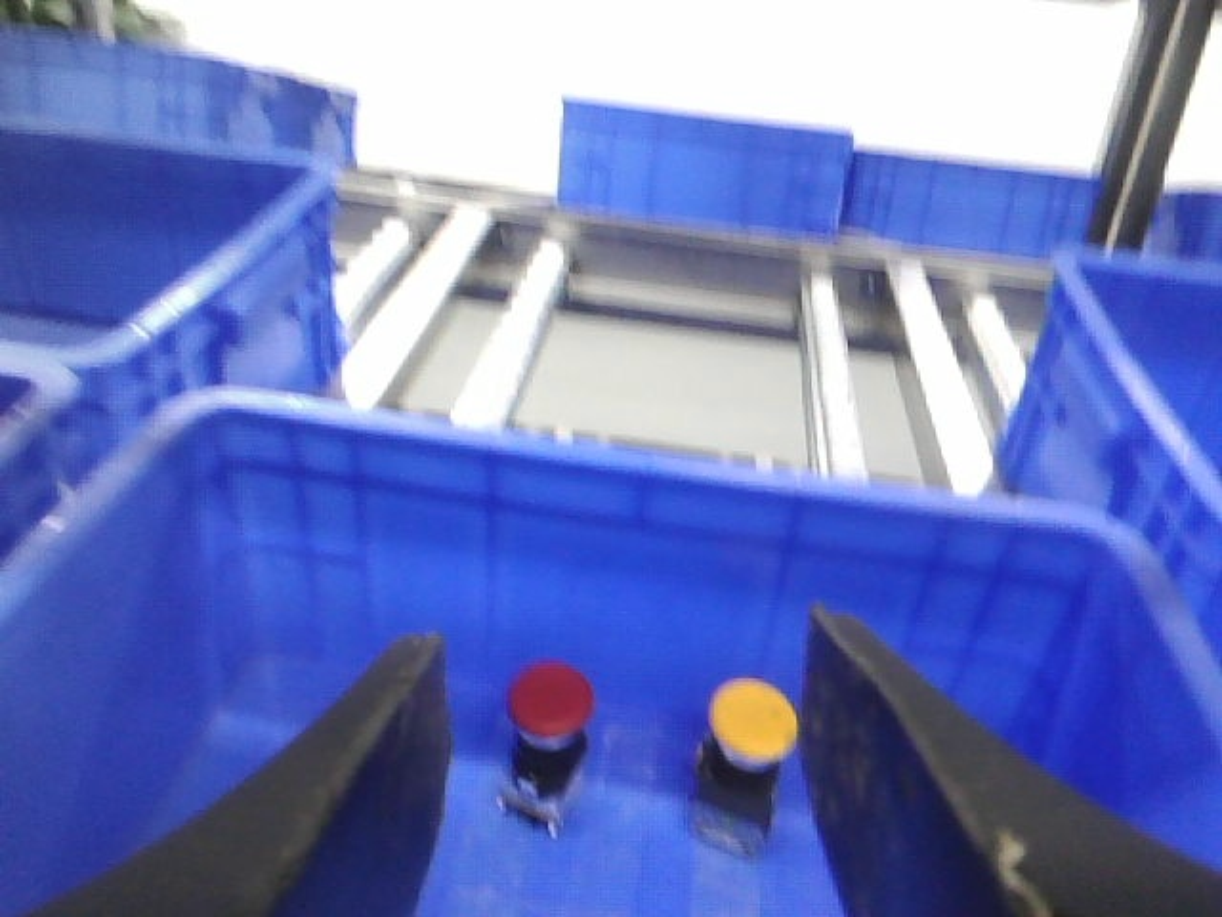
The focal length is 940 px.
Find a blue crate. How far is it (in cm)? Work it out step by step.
Location: (690, 170)
Endpoints: (561, 155), (842, 187)
Span in pixels = √((842 − 561)² + (187 − 155)²) = 283 px
Physical span ≈ 42.7 cm
Depth = focal length × physical span ÷ span in pixels = 940 × 42.7 ÷ 283 = 141.8 cm
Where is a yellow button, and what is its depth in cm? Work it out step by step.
Location: (753, 721)
Endpoints: (753, 679), (753, 761)
Span in pixels = 761 − 679 = 82 px
Physical span ≈ 3.7 cm
Depth = focal length × physical span ÷ span in pixels = 940 × 3.7 ÷ 82 = 42.4 cm
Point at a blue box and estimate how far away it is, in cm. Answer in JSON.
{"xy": [167, 272], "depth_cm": 77.7}
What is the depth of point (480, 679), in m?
0.503
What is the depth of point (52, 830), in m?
0.356
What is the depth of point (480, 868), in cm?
43.4
